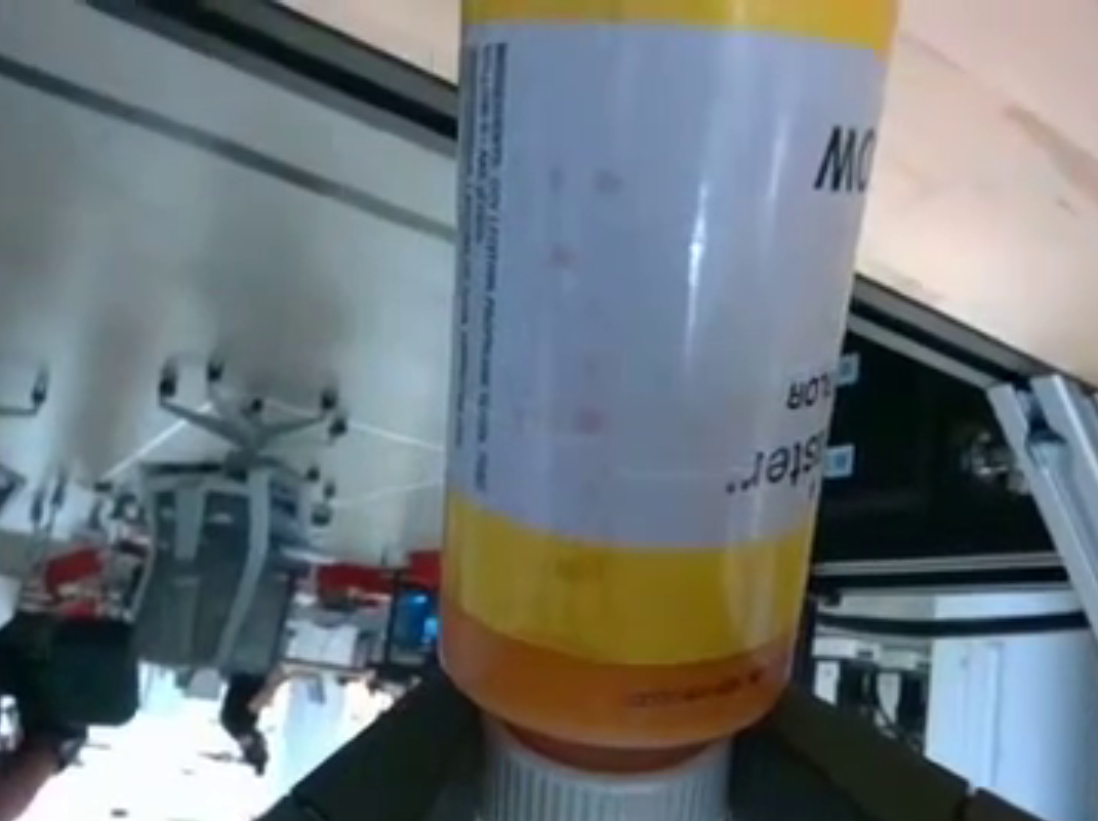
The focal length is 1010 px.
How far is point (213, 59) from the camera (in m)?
0.155
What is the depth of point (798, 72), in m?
0.069
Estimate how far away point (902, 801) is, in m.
0.076
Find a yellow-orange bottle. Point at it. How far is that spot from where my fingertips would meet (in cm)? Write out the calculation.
Where the fingertips would meet: pixel (624, 723), depth ~ 10.9 cm
Yellow-orange bottle: pixel (668, 118), depth ~ 6.9 cm
Ahead = object depth - fingertip depth = 6.9 - 10.9 = -4.0 cm
Right of the fingertips ~ -0.1 cm
Down from the fingertips ~ -4.8 cm
Distance = sqrt(ahead**2 + right**2 + down**2) = sqrt((-4.0)**2 + (-0.1)**2 + (-4.8)**2) = 6.2 cm
